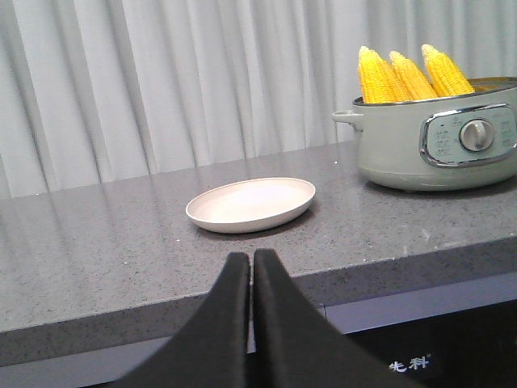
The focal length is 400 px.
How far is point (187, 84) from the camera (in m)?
1.002
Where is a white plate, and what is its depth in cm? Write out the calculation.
Position in the image: (254, 205)
Edges: (188, 216), (313, 195)
Span in pixels = √((313 - 188)² + (216 - 195)²) = 127 px
Actual span ≈ 18.8 cm
Distance = focal length × actual span / span in pixels = 400 × 18.8 / 127 = 59.2 cm
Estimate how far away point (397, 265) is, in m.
0.421
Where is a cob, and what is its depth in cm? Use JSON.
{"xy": [449, 81], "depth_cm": 65.5}
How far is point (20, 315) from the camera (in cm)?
43.0
